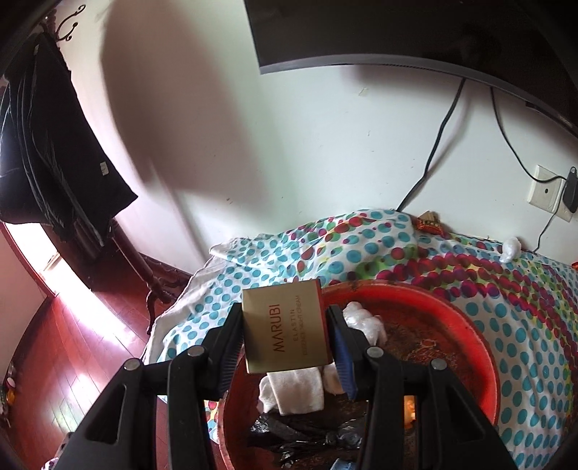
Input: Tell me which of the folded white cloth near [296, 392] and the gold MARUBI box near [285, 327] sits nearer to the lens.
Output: The gold MARUBI box.
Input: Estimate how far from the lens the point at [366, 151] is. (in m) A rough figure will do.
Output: About 0.37 m.
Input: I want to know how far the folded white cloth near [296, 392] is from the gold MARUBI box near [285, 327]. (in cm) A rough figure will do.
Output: About 14 cm.
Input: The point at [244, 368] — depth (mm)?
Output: About 228 mm.
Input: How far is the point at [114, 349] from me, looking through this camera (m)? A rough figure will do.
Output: About 0.93 m.
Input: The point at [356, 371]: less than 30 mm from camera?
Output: No.
